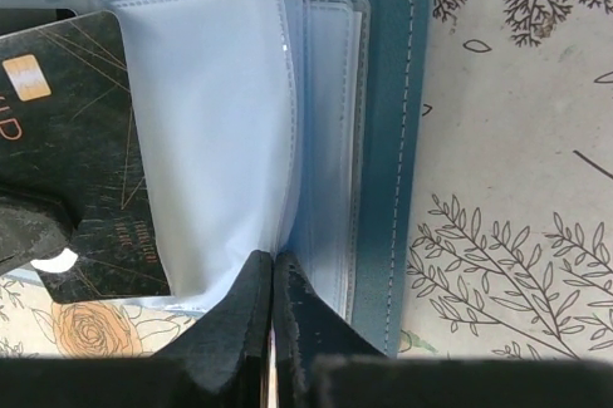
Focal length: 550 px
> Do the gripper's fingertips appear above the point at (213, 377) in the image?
Yes.
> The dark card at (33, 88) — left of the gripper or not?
Yes.
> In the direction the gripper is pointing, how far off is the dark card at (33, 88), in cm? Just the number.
3
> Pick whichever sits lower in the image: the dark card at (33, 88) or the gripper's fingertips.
The gripper's fingertips.
